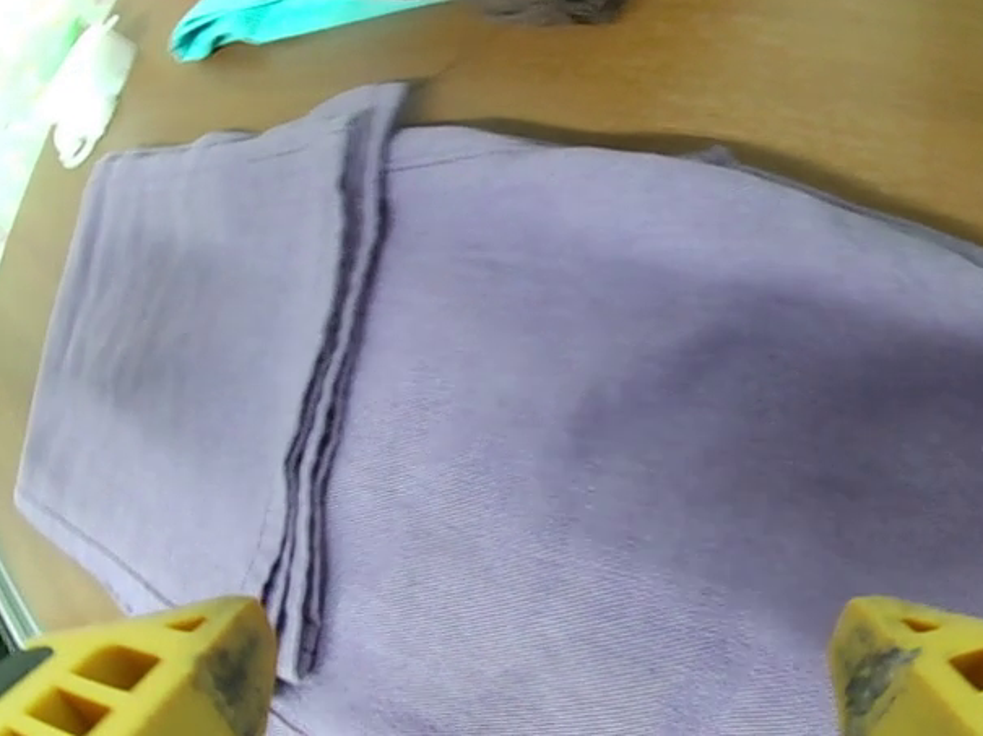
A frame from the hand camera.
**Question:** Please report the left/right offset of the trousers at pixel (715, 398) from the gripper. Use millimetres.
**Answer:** Best guess: 35 mm right.

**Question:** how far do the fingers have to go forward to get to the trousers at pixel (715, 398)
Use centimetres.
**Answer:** 8.6 cm along the approach axis.

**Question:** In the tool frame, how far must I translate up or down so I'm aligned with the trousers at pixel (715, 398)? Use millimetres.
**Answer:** Move the gripper 22 mm down.

